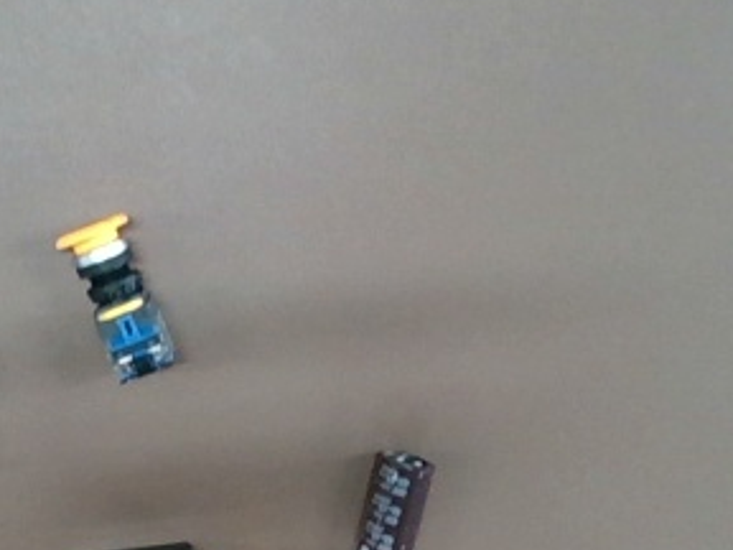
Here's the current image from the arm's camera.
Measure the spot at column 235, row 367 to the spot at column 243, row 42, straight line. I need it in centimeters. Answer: ~16.7 centimeters
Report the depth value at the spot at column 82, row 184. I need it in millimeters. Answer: ~496 millimeters
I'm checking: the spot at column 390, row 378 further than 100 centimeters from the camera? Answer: no
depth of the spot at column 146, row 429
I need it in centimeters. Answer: ~51.8 centimeters
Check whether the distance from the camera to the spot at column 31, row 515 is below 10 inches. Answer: no
